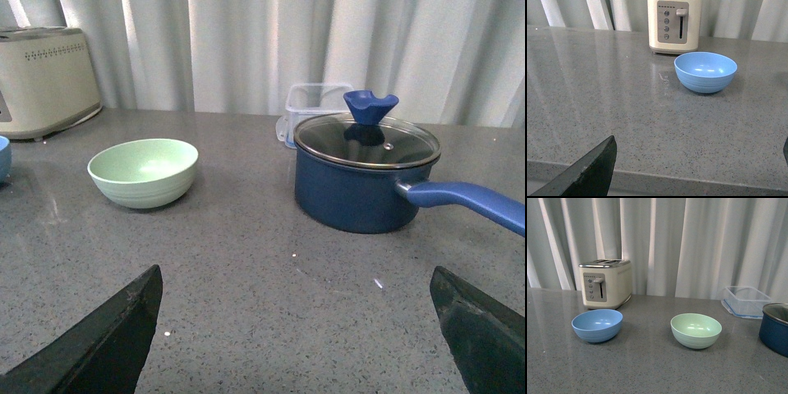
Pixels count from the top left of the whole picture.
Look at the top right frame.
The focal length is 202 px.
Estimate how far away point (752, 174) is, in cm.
25.9
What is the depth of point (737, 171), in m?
0.26
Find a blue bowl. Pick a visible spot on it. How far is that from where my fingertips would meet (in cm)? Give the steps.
Where the fingertips would meet: at (697, 143), depth ≈ 10.2 cm
Blue bowl: at (705, 72), depth ≈ 49.2 cm
Forward = object depth − fingertip depth = 49.2 − 10.2 = 39.0 cm
Right of the fingertips ≈ 5.3 cm
Down from the fingertips ≈ -9.1 cm
Distance = √(forward² + right² + down²) = √(39.0² + 5.3² + (-9.1)²) = 40.4 cm
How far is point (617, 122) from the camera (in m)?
0.34
